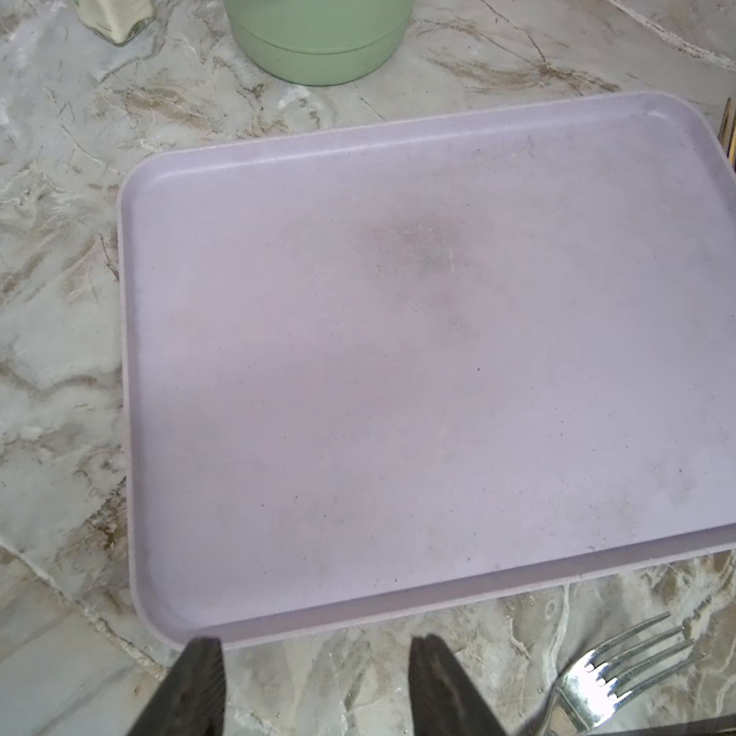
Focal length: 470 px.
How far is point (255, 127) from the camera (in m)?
0.310
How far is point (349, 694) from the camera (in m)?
0.213
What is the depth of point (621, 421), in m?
0.252
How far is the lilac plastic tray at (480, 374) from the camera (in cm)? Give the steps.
Physical span: about 27.2 cm
Edge pixels: (445, 117), (514, 591)
Span in the image = sqrt((514 - 445)^2 + (591 - 117)^2) = 479 px
Depth = focal length * physical span / span in the image = 470 * 27.2 / 479 = 26.7 cm
